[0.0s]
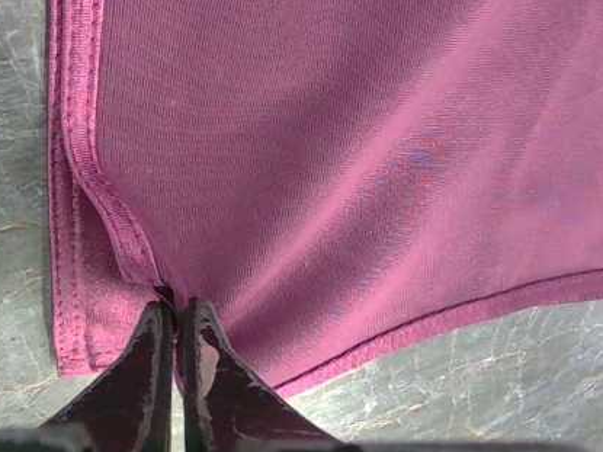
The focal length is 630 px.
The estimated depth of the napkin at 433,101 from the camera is 18 cm.
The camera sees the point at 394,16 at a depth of 15 cm.
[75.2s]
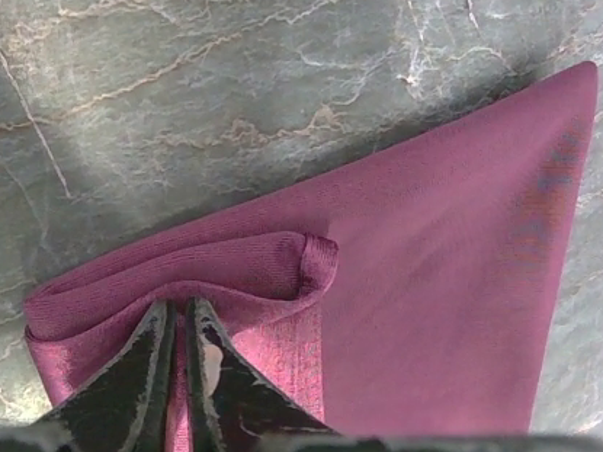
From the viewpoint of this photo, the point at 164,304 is 14 cm away.
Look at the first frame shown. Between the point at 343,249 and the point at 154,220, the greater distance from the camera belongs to the point at 343,249.
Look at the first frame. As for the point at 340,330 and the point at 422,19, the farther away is the point at 340,330.
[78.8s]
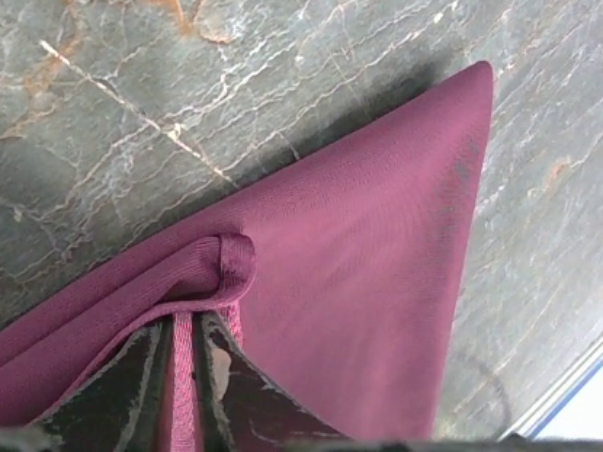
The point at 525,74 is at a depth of 24 cm.
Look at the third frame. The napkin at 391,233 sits 21 cm from the camera.
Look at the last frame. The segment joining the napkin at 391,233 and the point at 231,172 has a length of 8 cm.
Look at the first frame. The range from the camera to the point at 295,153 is 16 cm.
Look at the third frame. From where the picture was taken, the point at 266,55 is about 14 cm away.
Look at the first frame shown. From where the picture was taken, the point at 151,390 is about 9 cm away.
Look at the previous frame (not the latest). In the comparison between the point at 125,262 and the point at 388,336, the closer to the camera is the point at 125,262.
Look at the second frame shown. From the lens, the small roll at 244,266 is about 16 cm away.
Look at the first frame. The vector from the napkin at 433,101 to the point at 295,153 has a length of 4 cm.
